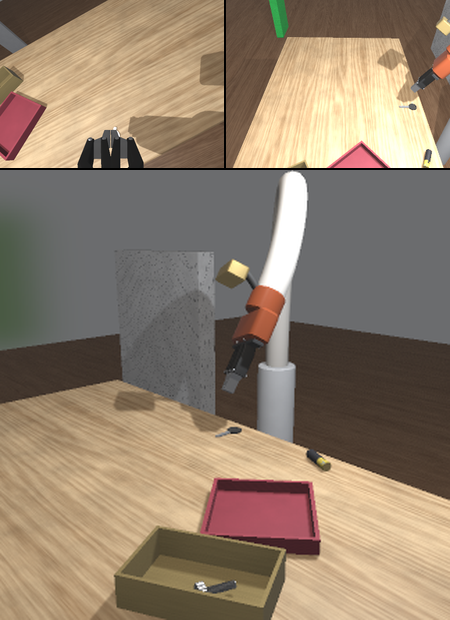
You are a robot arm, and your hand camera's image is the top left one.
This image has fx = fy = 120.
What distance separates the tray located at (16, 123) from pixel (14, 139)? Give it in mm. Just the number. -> 39
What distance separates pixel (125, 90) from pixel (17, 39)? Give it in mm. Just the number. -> 1682
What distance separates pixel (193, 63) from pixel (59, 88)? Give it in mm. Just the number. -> 326
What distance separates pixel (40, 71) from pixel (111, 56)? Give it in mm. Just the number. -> 230
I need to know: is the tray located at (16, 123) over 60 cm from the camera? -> No.
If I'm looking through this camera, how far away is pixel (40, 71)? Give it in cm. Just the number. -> 38
